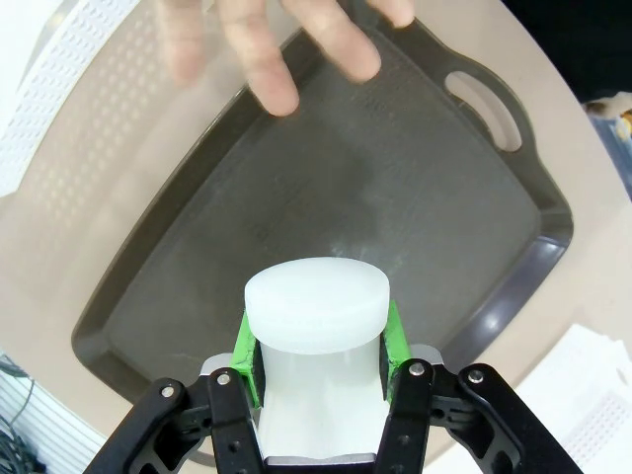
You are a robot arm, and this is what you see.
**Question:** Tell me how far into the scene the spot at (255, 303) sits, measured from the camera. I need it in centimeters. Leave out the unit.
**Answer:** 12.1

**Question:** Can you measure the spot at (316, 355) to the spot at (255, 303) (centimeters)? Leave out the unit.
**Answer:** 2.8

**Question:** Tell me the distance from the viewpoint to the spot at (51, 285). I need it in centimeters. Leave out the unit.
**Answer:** 26.1

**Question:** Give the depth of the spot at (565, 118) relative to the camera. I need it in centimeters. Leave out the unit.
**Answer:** 26.2

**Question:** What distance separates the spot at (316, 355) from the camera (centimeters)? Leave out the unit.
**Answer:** 11.3

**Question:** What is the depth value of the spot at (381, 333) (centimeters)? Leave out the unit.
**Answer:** 12.6

